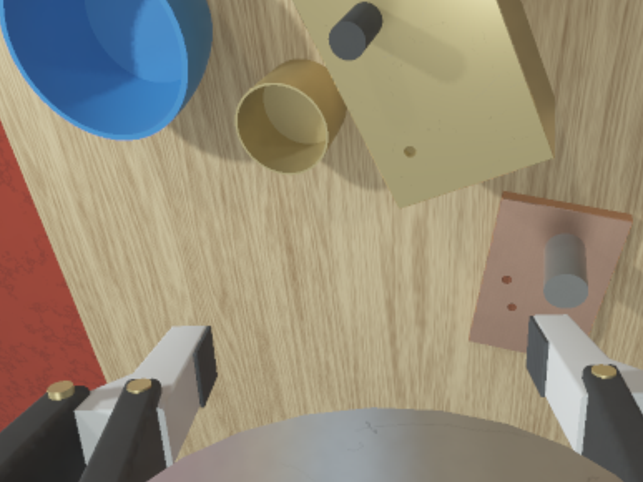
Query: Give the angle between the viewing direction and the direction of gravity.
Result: ~37 deg
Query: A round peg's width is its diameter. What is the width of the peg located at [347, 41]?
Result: ~0.6 in
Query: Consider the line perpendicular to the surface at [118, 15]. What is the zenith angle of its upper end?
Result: ~0 deg
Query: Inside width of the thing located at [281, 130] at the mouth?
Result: ~2.0 in
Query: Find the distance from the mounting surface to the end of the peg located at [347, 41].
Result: ~1.2 in
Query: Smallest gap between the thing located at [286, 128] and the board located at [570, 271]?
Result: ~4.1 in
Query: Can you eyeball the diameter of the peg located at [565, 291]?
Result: ~0.9 in
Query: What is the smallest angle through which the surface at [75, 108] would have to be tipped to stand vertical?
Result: ~5 deg
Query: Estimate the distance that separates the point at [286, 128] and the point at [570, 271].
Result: ~7.3 in
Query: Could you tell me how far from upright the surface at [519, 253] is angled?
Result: ~90 deg
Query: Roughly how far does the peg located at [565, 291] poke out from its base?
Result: ~1.7 in
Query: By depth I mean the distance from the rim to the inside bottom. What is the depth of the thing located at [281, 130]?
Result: ~1.5 in
